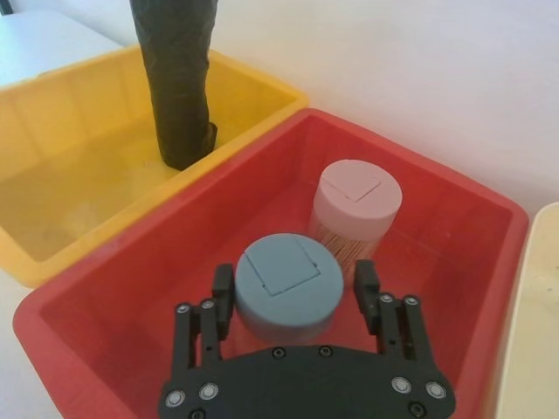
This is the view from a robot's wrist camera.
the grey-lidded jar distance to camera	16 centimetres
range to point (76, 282)	16 centimetres
can see the red bin	yes
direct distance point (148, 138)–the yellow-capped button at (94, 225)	not found
